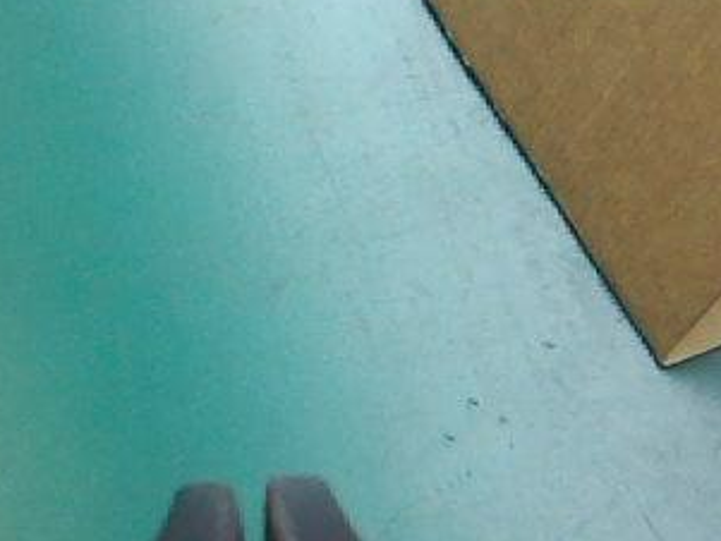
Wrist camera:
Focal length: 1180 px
For this image, is point (x=44, y=307) less than 80 centimetres away from the camera?
Answer: Yes.
Camera-to-point (x=97, y=58) range, in centimeters? Don't use digits.
Answer: Forty-eight centimetres.
Camera distance of point (x=717, y=444), in centimeters? Don't use digits.
Answer: Thirty-six centimetres.
In this picture, how far from the camera is point (x=108, y=197), in centimeters? Don't use digits.
Answer: Forty-four centimetres.
Which is further into the scene, point (x=645, y=496) or point (x=523, y=96)?
Answer: Point (x=523, y=96).
How far is it from point (x=44, y=307) over to point (x=645, y=496), in centimeters? Don't use digits.
Answer: Twenty-one centimetres.
How much is the distance from point (x=97, y=58) to point (x=717, y=444), in centimeters? Don't use digits.
Answer: Twenty-eight centimetres.
For this image, determine the depth of point (x=623, y=228). In centimeters, please. Don't use digits.
Answer: Thirty-eight centimetres.
